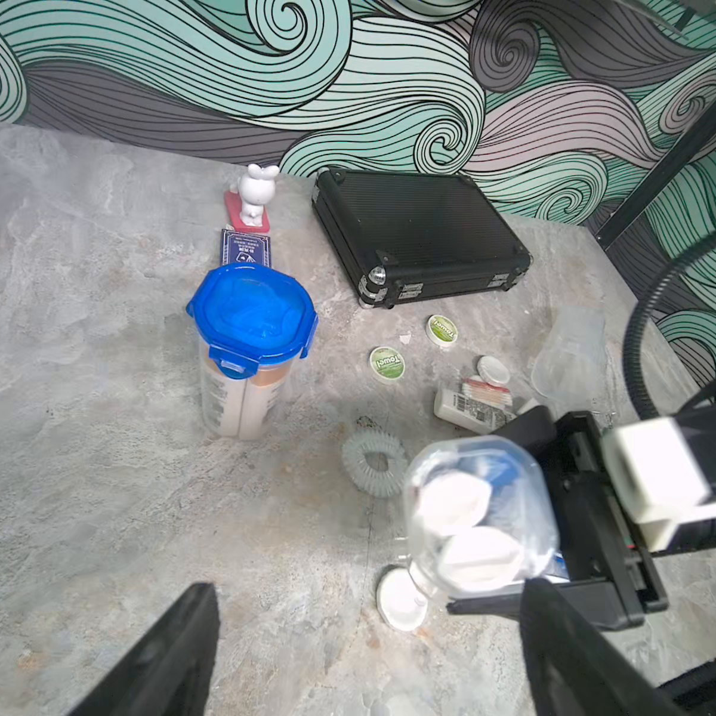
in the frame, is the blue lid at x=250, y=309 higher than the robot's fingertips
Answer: Yes
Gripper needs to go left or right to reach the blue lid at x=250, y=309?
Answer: Left
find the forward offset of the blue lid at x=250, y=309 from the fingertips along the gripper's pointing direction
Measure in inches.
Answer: 8.4 inches
